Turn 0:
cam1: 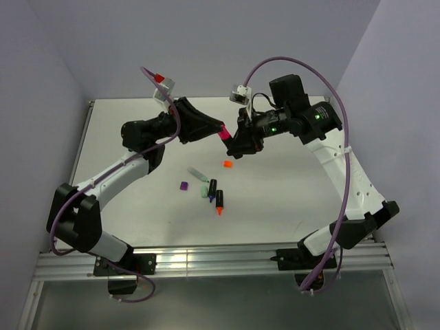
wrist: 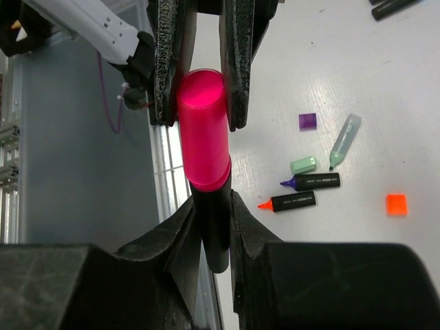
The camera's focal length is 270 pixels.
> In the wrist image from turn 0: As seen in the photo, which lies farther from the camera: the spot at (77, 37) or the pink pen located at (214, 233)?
the spot at (77, 37)
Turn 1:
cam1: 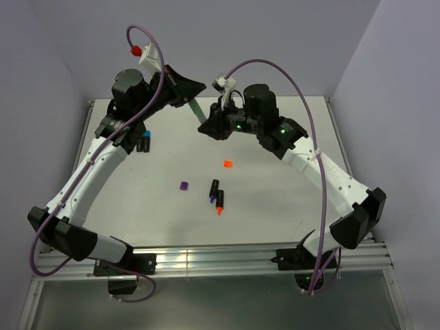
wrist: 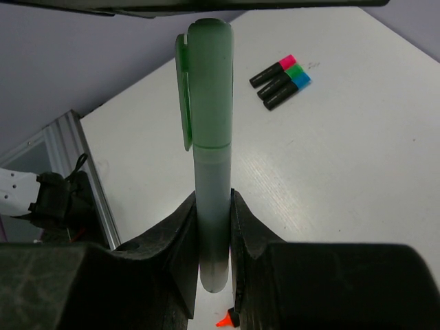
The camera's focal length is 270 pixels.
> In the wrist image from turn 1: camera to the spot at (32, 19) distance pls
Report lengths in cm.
around 51.2 cm
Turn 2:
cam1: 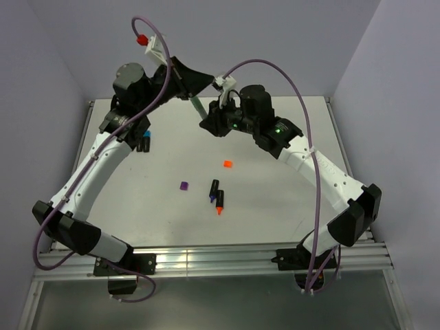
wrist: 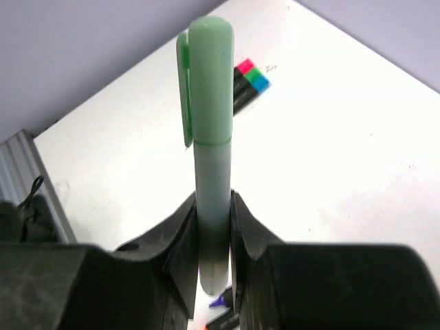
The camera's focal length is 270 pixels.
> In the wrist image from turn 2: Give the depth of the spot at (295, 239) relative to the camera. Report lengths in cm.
around 44.1 cm
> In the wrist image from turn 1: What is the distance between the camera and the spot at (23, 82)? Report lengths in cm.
around 59.2 cm
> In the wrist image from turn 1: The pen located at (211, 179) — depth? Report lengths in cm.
around 10.2 cm
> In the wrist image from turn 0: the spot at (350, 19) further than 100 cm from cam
no
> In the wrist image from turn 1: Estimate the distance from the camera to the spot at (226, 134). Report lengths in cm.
around 9.6 cm
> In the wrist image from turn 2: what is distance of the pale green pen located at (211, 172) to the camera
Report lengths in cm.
around 10.2 cm
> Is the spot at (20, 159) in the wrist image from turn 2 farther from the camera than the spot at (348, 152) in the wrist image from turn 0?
yes
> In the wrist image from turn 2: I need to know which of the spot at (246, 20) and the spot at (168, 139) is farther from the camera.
the spot at (246, 20)
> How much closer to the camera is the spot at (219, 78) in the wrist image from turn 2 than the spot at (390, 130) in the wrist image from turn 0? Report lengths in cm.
35.9 cm
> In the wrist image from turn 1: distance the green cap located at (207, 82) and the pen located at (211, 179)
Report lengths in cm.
around 3.6 cm
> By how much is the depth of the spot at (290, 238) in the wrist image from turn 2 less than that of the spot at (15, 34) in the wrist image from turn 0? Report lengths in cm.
34.9 cm
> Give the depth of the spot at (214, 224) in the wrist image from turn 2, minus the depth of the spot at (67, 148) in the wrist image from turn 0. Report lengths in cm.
-56.8 cm
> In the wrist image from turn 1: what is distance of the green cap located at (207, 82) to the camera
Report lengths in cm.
around 8.5 cm
